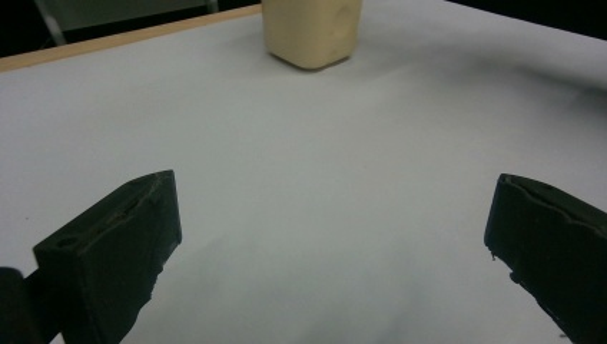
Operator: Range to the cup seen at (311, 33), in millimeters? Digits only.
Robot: 294
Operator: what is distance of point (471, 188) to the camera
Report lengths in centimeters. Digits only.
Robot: 21.2
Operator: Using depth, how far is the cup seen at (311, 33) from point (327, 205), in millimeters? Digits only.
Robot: 182
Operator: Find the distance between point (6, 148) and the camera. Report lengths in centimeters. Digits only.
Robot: 22.2
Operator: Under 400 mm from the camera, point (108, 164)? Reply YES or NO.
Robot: YES
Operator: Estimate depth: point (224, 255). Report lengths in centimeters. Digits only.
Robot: 16.7
